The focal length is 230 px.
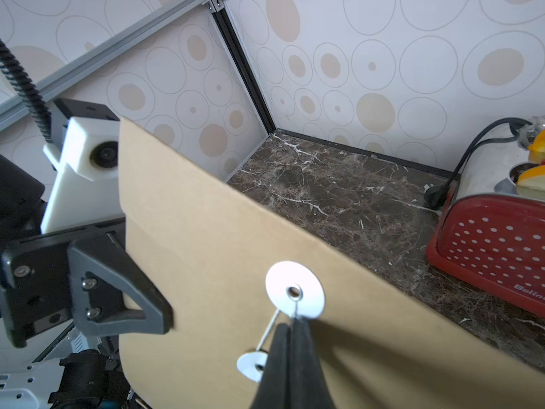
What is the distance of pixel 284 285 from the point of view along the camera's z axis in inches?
3.58

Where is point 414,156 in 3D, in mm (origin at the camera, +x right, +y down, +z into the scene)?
(373, -117, 567)

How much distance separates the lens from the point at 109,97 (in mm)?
583

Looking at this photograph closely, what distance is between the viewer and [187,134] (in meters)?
0.732

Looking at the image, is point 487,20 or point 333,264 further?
point 487,20

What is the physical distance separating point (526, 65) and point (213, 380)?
55.1 cm

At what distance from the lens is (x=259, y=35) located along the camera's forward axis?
64.7 centimetres

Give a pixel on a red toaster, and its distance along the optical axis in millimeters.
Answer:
(532,255), 250 millimeters

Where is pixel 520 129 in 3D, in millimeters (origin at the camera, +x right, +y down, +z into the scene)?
(329, -93, 274)

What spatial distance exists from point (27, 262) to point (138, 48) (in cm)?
61.5

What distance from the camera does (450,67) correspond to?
389 mm

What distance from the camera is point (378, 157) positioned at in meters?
0.603

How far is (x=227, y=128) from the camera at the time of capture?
0.819 m

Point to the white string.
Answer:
[268,331]

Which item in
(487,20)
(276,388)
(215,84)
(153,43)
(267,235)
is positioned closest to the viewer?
(276,388)

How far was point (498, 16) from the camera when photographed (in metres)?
0.305

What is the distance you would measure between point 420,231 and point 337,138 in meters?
0.381

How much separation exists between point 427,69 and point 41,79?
77.2 cm

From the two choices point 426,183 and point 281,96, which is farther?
point 281,96
